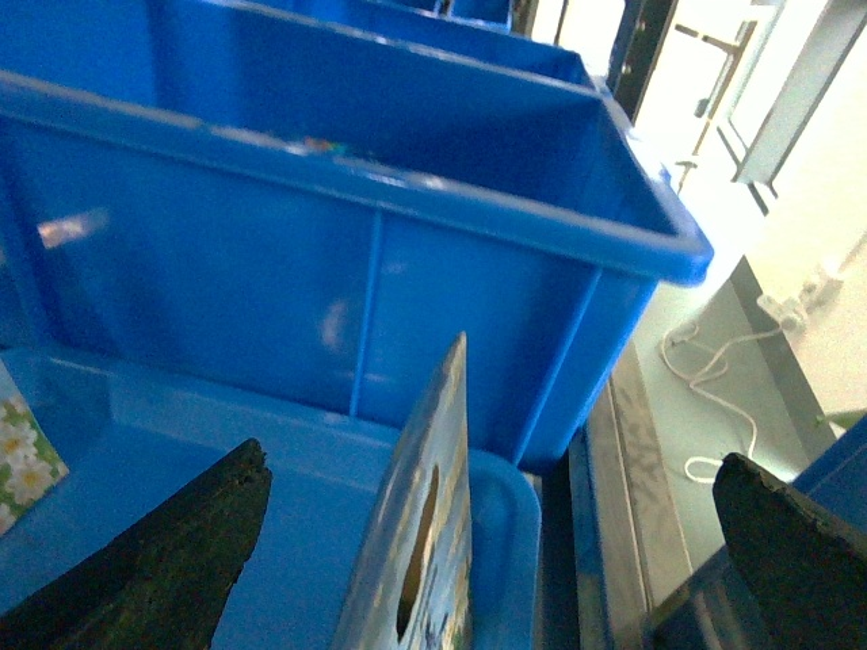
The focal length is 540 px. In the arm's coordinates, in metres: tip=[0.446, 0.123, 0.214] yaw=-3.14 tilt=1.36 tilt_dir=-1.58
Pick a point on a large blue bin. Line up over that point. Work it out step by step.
Large blue bin: at (371, 251)
Going straight down, the gripper lands at: (450, 630)
Gap right in the picture ≈ -0.041 m
Gap up in the picture ≈ 0.143 m
Picture right, in the arm's axes = (cos(yaw), sin(yaw)) = (cos(-3.14), sin(-3.14)) = (-1.000, -0.002)
Picture up, in the arm's axes = (-sin(yaw), cos(yaw)) = (0.002, -1.000)
Move = gap right * picture right + gap up * picture up = -0.041 * (-1.000, -0.002) + 0.143 * (0.002, -1.000) = (0.041, -0.143) m
New position = tip + move = (0.446, 0.123) + (0.041, -0.143) = (0.487, -0.020) m
Length of the move = sqrt(0.041^2 + (-0.143)^2) = 0.149 m
Lined up already (within 0.02 m)? 0.149 >= 0.02, so no
